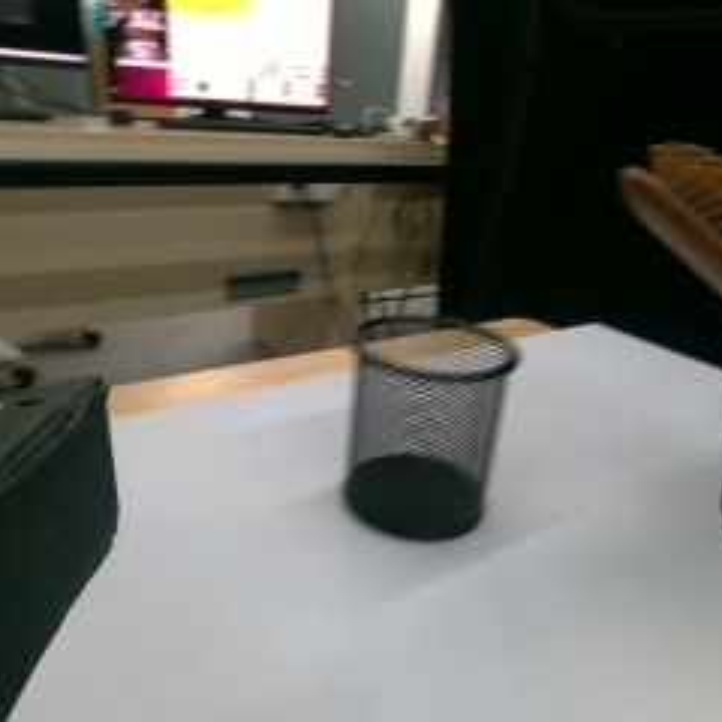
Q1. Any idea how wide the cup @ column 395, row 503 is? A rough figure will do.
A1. 7 cm

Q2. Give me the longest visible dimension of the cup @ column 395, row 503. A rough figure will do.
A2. 12 cm

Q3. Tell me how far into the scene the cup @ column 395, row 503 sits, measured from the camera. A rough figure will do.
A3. 34 cm

